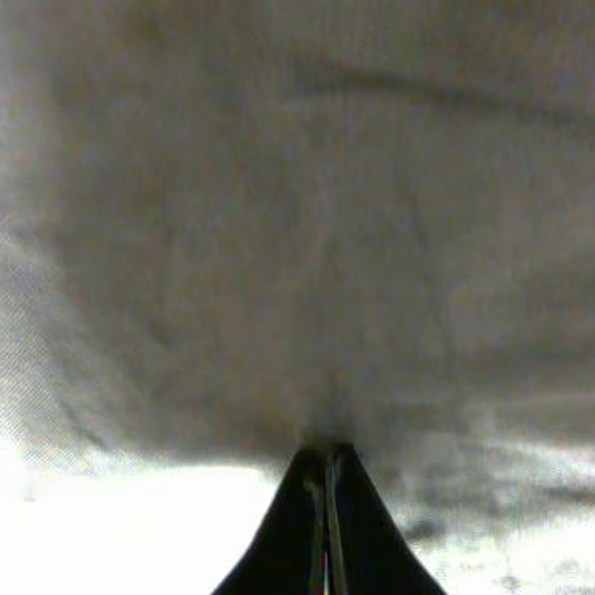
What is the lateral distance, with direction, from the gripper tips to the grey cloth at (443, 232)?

1.8 cm to the right

